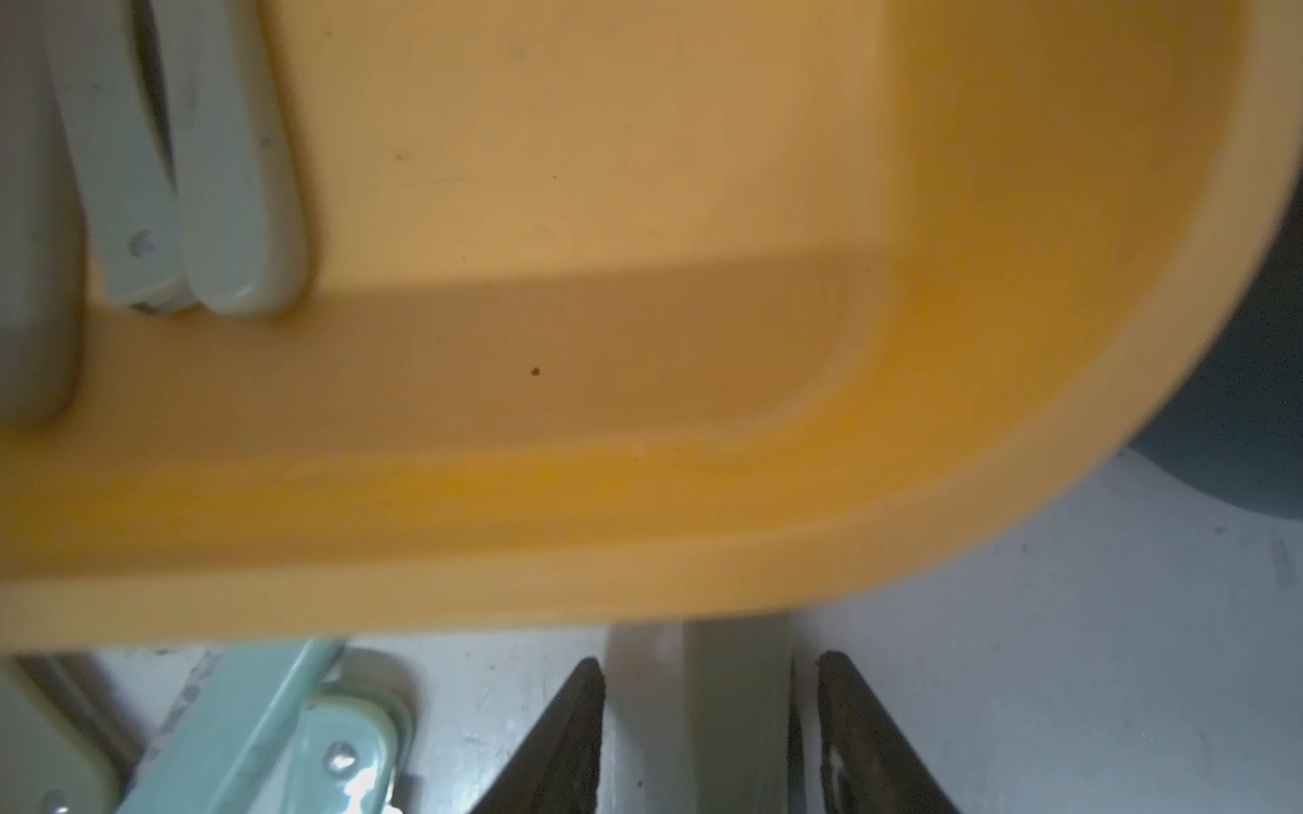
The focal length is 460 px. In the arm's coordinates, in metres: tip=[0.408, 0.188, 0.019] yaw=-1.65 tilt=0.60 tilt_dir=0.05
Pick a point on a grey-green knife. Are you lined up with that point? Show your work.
Grey-green knife: at (734, 711)
Spot straight below the gripper: (688, 677)
Error right in the picture ≈ 0.010 m
Error up in the picture ≈ -0.006 m
Picture right, in the arm's axes = (cos(yaw), sin(yaw)) = (cos(-1.65), sin(-1.65)) = (-0.079, -0.997)
Picture up, in the arm's axes = (-sin(yaw), cos(yaw)) = (0.997, -0.079)
Move = error right × picture right + error up × picture up = 0.010 × (-0.079, -0.997) + (-0.006) × (0.997, -0.079) = (-0.007, -0.009) m
Target = tip + move = (0.408, 0.188) + (-0.007, -0.009) = (0.401, 0.179) m
Distance to move = √((-0.007)² + (-0.009)²) = 0.011 m
Lined up (within 0.02 m)? 0.011 < 0.02, so yes
